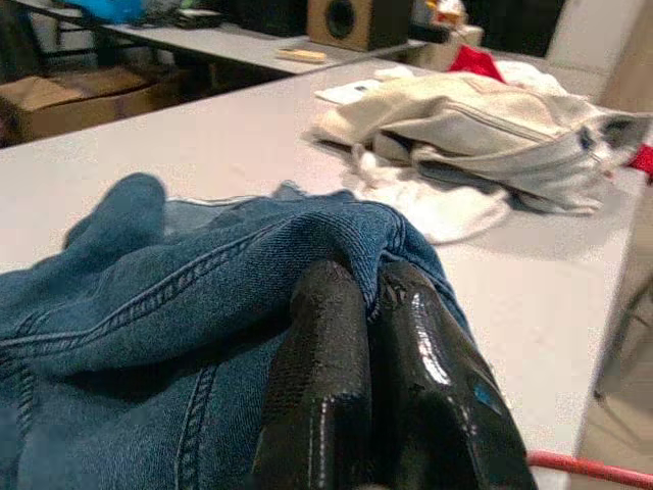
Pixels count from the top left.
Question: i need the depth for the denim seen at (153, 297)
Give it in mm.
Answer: Approx. 131 millimeters.

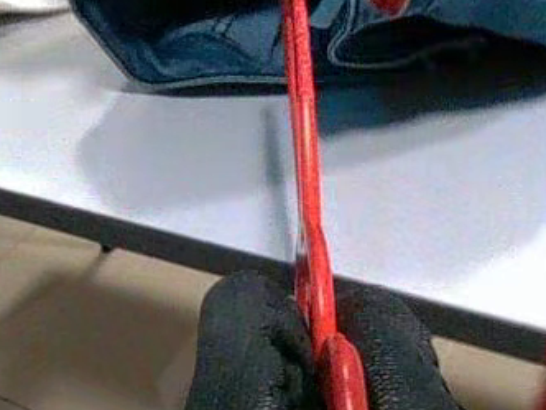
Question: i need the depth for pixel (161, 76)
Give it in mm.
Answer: Approx. 317 millimeters.

